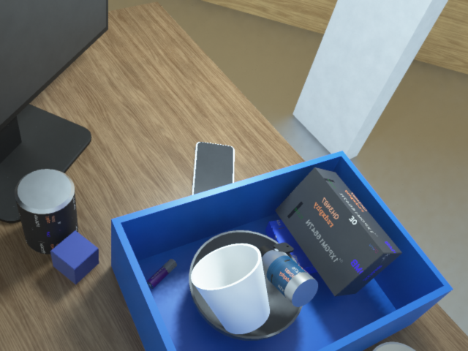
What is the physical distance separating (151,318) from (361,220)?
1.032 feet

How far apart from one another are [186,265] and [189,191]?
0.140m

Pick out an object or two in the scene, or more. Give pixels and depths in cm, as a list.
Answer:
- cup (238, 297): 56.8 cm
- can (46, 208): 61.6 cm

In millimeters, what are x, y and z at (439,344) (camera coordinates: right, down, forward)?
(309, 254, 727)

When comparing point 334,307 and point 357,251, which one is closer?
point 357,251

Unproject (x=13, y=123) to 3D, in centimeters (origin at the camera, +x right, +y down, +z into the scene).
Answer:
(-34.4, -8.0, 75.6)

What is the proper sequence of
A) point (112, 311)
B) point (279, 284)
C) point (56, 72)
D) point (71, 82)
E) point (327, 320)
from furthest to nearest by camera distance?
point (71, 82), point (56, 72), point (327, 320), point (112, 311), point (279, 284)

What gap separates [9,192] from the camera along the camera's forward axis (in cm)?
73.6

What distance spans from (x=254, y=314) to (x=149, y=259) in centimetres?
20.3

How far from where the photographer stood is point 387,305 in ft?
2.458

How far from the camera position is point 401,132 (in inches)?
95.01

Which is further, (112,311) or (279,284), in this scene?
(112,311)

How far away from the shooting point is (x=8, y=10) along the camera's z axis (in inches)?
24.53

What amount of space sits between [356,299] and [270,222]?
0.175 m

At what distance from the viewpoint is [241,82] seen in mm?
2415

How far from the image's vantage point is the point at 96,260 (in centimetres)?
68.7

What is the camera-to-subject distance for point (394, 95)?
2600mm

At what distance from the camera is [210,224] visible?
0.735m
